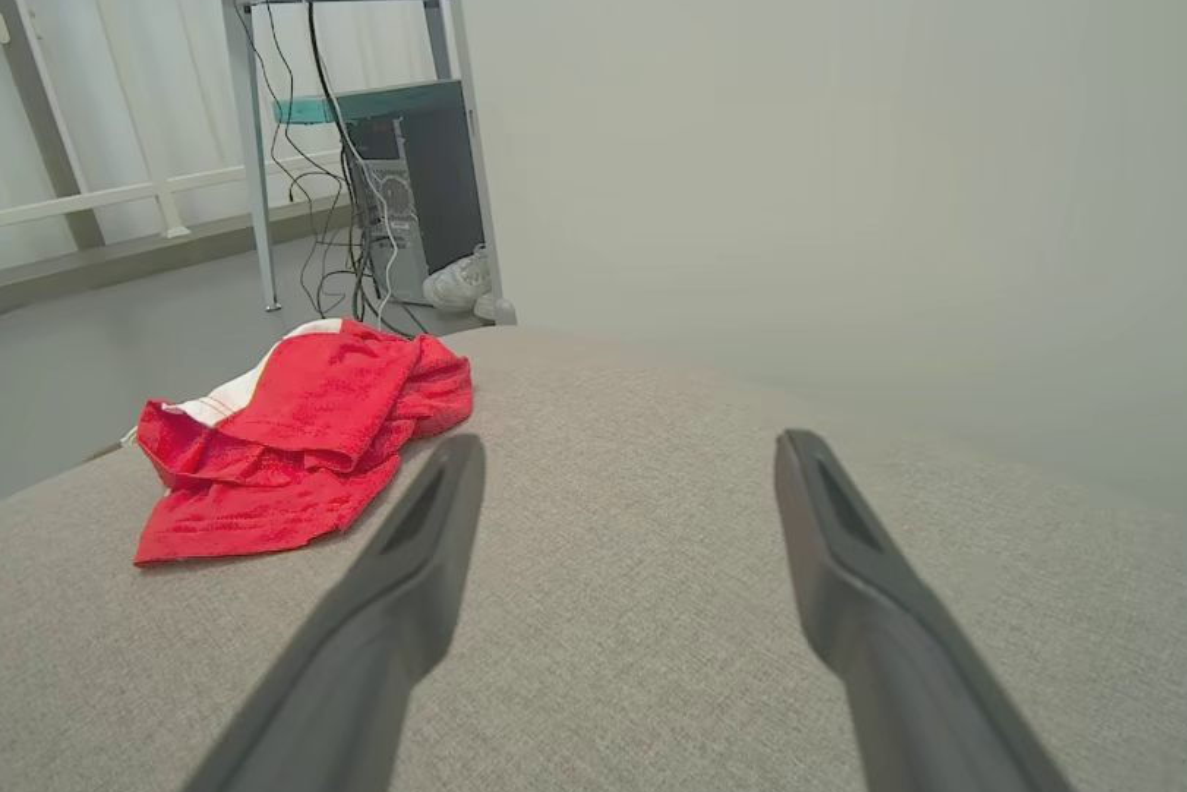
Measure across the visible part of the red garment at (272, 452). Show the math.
True size ≈ 18.4 cm
Edges: (152, 511), (464, 359)
Size in pixels = sqrt((464 - 152)^2 + (511 - 359)^2) = 347 px
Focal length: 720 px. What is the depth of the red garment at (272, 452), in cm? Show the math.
Distance from the camera = focal length * true size / size in pixels = 720 * 18.4 / 347 = 38.2 cm
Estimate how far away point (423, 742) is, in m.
0.23
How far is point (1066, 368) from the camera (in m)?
0.58
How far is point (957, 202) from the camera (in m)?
0.59
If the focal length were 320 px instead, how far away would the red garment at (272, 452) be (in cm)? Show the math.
Distance from the camera = focal length * true size / size in pixels = 320 * 18.4 / 347 = 17.0 cm
